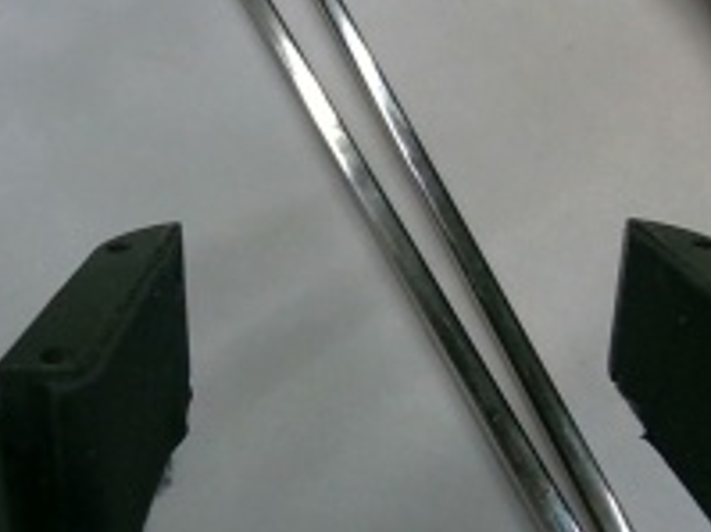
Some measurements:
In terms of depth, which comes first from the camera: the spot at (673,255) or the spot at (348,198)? The spot at (673,255)
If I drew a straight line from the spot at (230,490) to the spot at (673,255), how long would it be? About 3.6 inches
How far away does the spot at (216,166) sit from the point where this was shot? About 6.0 inches
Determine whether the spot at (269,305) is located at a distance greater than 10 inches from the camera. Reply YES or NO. NO
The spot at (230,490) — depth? About 5.7 inches
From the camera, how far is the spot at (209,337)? About 5.8 inches
